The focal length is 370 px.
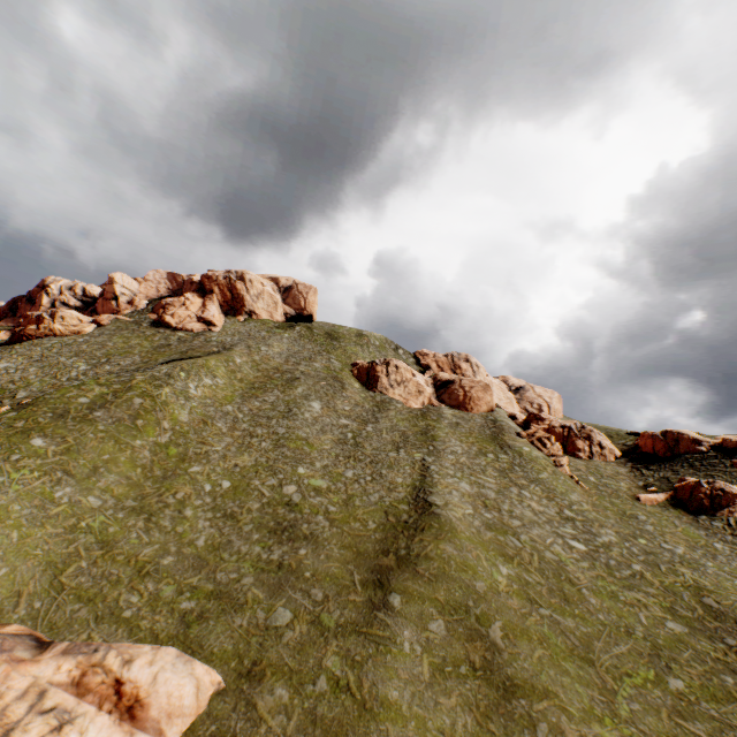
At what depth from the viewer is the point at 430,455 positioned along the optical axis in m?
41.2

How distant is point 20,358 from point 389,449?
5377 centimetres

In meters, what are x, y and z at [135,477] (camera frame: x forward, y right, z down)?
(30.56, -19.34, 9.03)

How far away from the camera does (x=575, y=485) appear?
41.2 meters

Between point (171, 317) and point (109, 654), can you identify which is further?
point (171, 317)

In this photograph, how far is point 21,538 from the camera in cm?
2189

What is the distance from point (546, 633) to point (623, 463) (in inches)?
1523

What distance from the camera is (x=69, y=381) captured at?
4909 centimetres

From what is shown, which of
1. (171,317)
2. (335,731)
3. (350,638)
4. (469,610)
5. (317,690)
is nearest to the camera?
(335,731)

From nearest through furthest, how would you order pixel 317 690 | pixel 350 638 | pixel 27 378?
1. pixel 317 690
2. pixel 350 638
3. pixel 27 378

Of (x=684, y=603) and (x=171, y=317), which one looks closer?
(x=684, y=603)

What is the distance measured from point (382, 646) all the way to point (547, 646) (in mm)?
9265

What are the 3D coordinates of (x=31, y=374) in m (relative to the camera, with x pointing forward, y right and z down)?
(49.31, -45.07, 0.85)

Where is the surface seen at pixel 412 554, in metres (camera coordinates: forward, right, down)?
(25.83, 3.11, 13.04)

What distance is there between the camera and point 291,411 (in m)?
47.1

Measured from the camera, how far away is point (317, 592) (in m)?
22.5

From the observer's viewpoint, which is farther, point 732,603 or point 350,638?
point 732,603

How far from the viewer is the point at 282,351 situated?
68250 mm

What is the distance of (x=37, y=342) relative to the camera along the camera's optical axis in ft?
187

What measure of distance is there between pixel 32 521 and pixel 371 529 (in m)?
22.3

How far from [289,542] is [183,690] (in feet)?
37.7

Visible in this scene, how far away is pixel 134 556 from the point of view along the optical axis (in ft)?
78.4

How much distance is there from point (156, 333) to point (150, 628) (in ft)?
193
